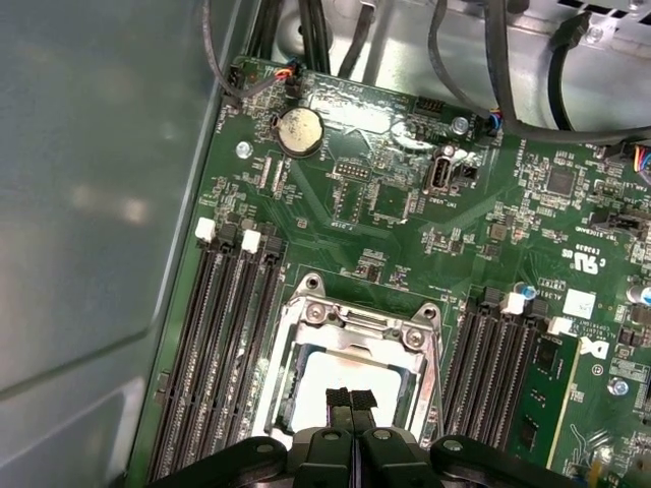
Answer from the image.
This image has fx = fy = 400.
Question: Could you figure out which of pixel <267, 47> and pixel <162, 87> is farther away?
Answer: Pixel <267, 47>.

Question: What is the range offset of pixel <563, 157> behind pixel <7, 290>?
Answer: 9.2 cm.

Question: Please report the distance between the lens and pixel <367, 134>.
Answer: 18.7 cm.

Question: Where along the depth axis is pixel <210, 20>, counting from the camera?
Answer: 14.9 cm.

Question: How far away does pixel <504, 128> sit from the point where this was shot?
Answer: 18.6 cm.

